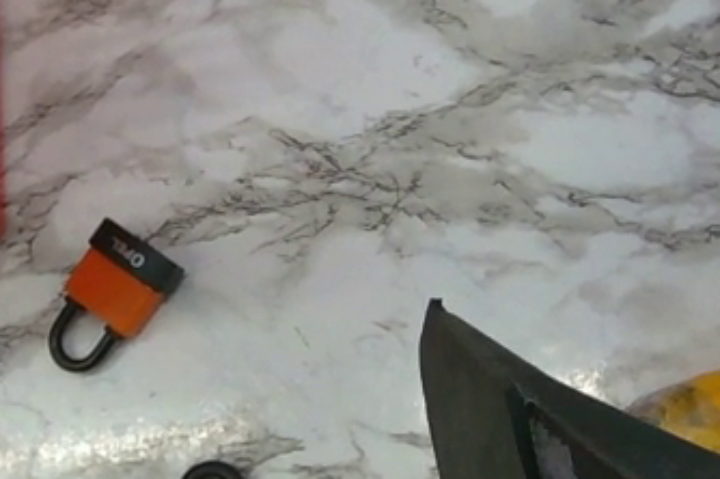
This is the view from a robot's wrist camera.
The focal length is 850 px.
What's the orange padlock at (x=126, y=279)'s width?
4.3 cm wide.
